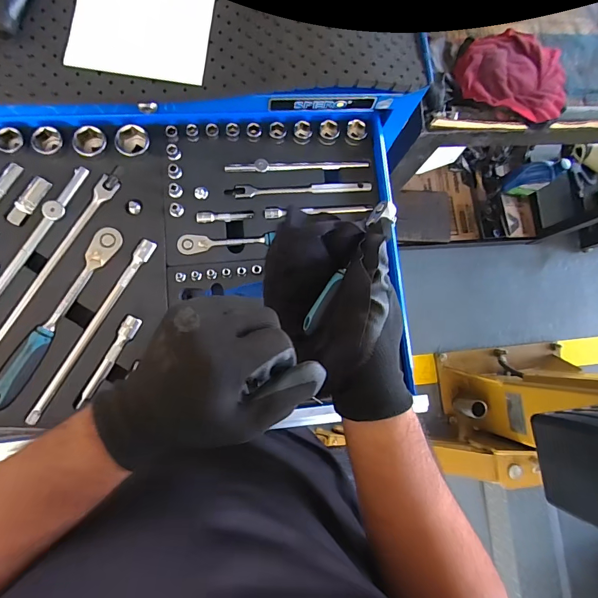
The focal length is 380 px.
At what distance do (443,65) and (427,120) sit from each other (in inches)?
4.05

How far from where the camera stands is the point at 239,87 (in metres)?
0.436

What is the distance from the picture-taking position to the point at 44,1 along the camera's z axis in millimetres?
436

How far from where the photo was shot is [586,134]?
654 mm

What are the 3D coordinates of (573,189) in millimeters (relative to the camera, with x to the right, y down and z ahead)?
(1133, -453, 1576)

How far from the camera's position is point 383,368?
309 mm

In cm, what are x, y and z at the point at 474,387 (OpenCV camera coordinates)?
(63.0, 31.7, 136.5)

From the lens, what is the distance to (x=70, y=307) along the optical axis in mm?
466

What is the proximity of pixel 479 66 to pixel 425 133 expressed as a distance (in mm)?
155

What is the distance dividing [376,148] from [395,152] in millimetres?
183

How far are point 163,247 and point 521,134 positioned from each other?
1.962ft

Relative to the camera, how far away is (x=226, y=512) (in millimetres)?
272

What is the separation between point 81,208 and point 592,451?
86.6cm

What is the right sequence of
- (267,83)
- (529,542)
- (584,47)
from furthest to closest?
(529,542)
(584,47)
(267,83)

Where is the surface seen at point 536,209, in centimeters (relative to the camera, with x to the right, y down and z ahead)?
(93.8, -35.5, 150.9)

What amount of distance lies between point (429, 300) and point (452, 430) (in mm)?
526

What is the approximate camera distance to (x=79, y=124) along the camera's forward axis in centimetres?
49.3

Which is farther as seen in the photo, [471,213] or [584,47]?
[471,213]

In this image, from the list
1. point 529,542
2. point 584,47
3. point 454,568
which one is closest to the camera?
point 454,568

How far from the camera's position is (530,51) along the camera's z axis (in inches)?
25.32

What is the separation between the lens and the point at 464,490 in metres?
1.415

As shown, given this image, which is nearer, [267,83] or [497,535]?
[267,83]

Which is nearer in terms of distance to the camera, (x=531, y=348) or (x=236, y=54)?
(x=236, y=54)
